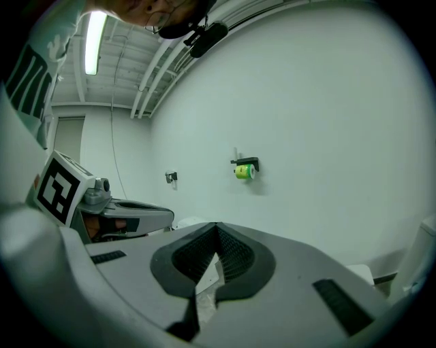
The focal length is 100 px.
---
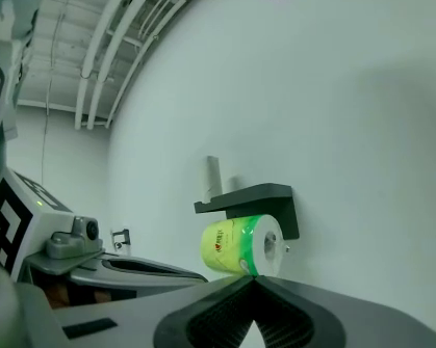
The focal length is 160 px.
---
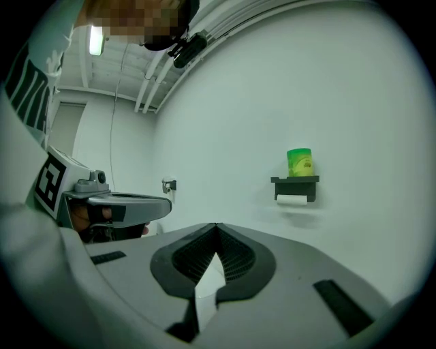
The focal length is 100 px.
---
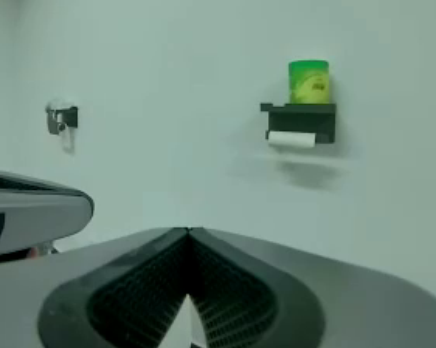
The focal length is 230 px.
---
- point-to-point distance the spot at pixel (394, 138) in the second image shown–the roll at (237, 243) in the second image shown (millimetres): 268
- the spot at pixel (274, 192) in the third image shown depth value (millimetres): 417
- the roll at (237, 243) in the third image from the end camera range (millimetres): 181
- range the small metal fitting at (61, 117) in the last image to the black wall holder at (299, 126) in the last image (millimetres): 1134
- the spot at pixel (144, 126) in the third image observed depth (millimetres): 1866
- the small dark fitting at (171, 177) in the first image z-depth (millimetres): 1442
